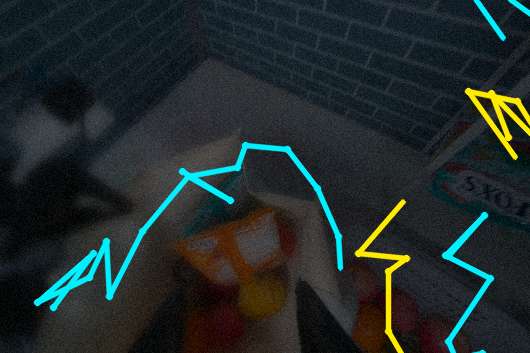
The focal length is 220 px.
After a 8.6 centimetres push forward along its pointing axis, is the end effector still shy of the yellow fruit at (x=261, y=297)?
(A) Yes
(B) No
A
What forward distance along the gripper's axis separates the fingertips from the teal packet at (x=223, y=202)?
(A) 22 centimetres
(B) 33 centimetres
A
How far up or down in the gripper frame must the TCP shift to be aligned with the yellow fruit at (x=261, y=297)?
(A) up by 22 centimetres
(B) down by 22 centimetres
B
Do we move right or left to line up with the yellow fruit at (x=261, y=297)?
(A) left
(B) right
B
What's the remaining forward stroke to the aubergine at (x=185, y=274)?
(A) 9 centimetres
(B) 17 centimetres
B
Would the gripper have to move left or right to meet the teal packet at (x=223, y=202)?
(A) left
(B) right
A
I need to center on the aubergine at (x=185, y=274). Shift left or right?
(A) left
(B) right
A
